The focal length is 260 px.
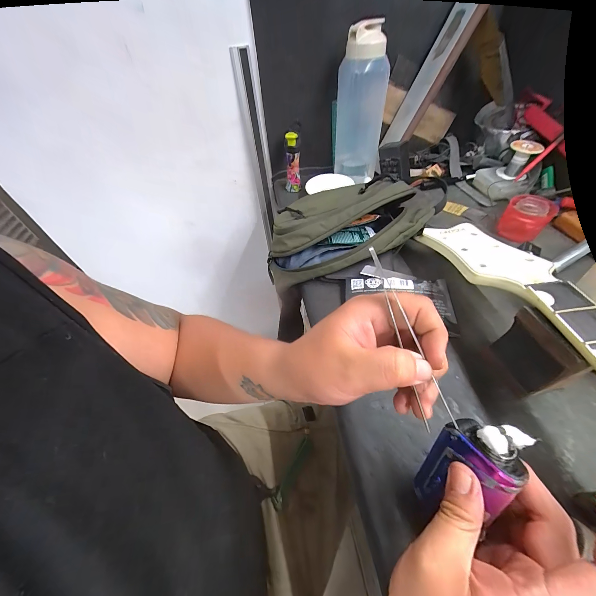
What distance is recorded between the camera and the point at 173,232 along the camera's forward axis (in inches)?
28.71

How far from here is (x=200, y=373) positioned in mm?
297

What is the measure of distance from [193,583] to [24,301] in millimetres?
252

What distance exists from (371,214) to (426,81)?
299mm

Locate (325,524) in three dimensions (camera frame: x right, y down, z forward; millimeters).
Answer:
(40, 337, 387)

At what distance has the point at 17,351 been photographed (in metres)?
0.159

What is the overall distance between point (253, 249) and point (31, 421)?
68.4 centimetres

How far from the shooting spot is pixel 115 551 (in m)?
0.166

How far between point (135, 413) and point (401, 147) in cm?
60.8

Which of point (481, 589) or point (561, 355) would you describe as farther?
point (561, 355)

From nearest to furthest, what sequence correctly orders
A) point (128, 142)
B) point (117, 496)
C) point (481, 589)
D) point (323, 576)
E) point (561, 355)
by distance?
1. point (481, 589)
2. point (117, 496)
3. point (561, 355)
4. point (323, 576)
5. point (128, 142)

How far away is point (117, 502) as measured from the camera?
177 mm

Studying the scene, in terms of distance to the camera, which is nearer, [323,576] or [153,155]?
[323,576]

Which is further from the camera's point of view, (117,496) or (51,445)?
(117,496)

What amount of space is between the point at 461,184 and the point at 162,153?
0.660 metres

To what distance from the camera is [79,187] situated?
63.4 cm

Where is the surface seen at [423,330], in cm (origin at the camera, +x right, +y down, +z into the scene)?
(8.9, 2.3, 18.4)

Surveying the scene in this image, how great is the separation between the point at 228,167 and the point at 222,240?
215mm

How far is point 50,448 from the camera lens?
0.505 feet

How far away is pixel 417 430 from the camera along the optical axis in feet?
0.914

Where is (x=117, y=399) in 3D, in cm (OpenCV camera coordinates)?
(-14.2, 7.9, 20.4)

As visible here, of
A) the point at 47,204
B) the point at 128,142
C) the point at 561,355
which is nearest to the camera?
the point at 561,355

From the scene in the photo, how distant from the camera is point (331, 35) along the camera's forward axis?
1.559 ft
